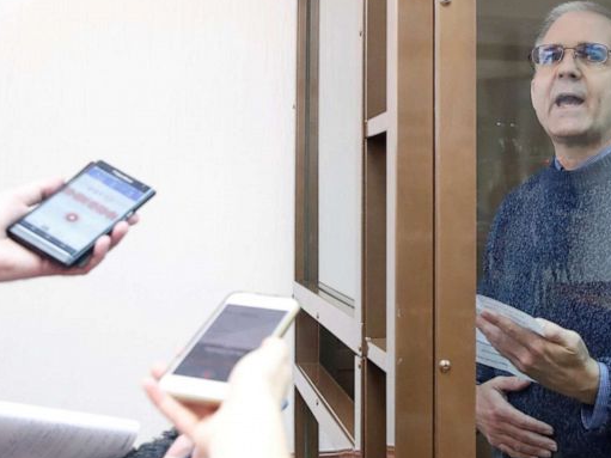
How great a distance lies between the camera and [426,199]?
90 centimetres

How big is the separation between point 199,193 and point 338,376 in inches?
19.8

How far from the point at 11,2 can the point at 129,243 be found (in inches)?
19.8

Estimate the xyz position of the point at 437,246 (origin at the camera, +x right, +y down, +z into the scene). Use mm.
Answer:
(144, 20, 891)

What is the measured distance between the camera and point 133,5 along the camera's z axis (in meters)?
1.68

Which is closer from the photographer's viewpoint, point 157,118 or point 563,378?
point 563,378

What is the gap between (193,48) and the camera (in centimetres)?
170

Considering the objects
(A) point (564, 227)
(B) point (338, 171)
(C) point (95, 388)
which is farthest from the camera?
(C) point (95, 388)

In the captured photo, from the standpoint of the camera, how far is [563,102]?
2.87ft

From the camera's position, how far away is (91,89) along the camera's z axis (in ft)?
5.50

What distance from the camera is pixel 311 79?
1.65 m

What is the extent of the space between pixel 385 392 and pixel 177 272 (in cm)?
77

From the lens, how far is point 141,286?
5.57ft

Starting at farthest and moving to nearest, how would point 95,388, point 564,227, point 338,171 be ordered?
point 95,388, point 338,171, point 564,227

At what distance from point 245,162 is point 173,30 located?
11.6 inches

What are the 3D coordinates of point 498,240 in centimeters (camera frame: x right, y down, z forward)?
(21, 1, 90)

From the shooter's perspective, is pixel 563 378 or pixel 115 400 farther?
pixel 115 400

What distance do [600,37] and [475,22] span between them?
14cm

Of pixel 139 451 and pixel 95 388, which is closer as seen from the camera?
pixel 139 451

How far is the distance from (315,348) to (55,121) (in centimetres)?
66

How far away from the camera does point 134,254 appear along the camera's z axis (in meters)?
1.70

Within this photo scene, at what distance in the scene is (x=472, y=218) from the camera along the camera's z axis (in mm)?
892

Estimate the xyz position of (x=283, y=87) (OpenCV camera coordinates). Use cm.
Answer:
(-4, -29, 172)
